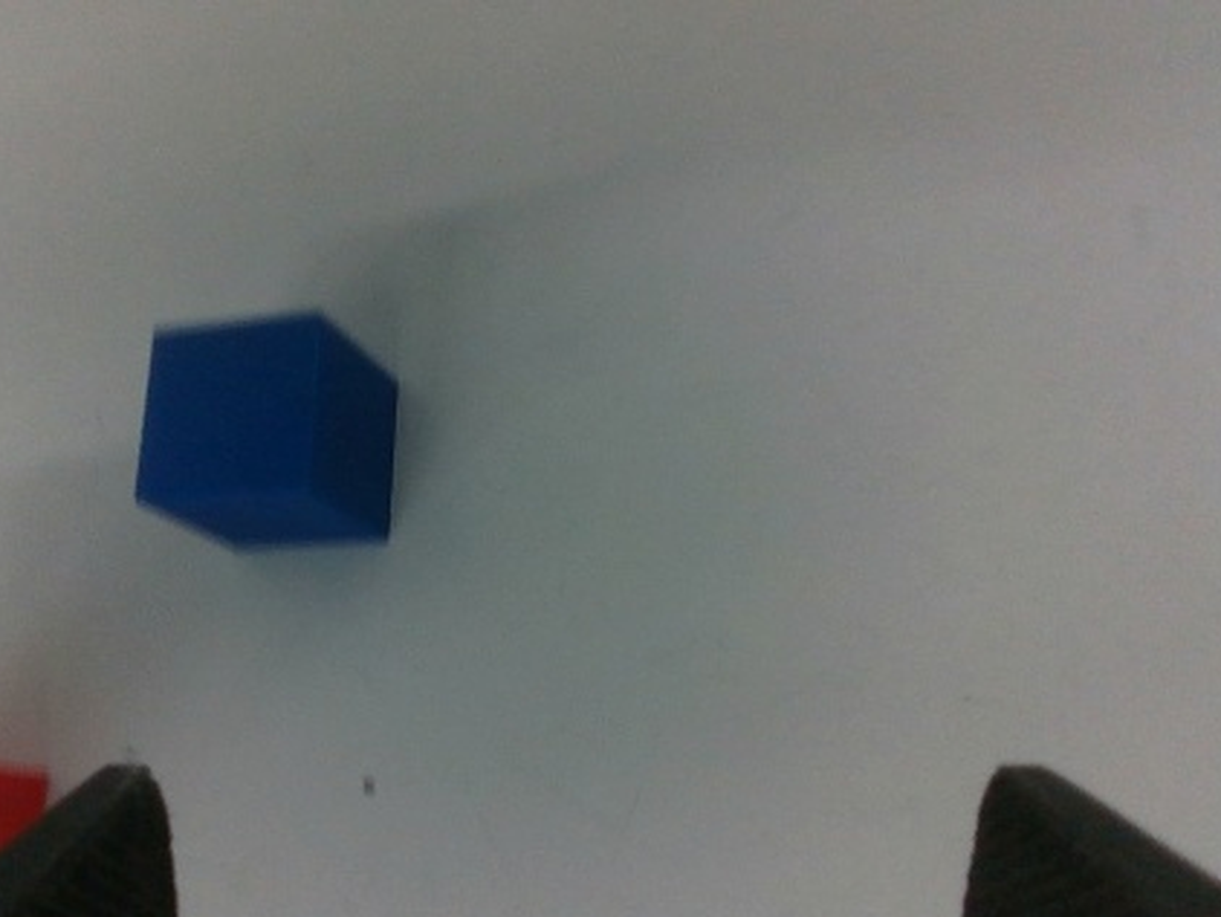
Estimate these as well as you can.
estimated width of the blue cube (cm)	6.7
viewer distance to the blue cube (cm)	33.6
